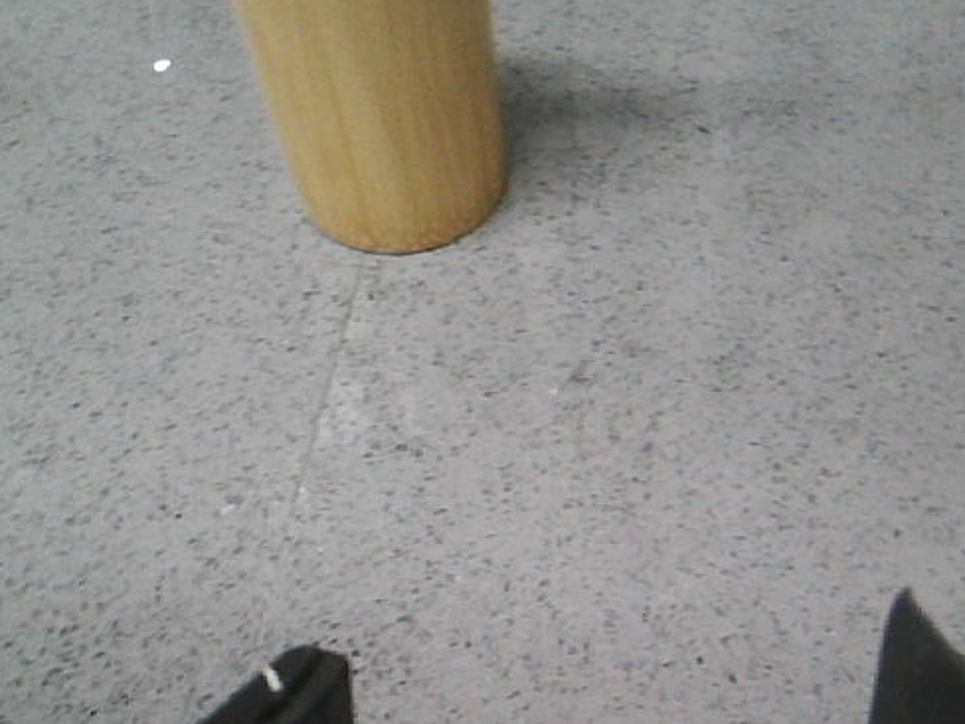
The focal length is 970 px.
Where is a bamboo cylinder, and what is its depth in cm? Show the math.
Pixel: (378, 78)
Endpoints: (275, 125), (498, 105)
Apparent size = √((498 - 275)² + (125 - 105)²) = 224 px
Real size ≈ 7.5 cm
Depth = focal length · real size / apparent size = 970 · 7.5 / 224 = 32.5 cm
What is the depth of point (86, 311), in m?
0.348
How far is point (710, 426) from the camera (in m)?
0.321
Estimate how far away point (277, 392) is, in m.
0.329
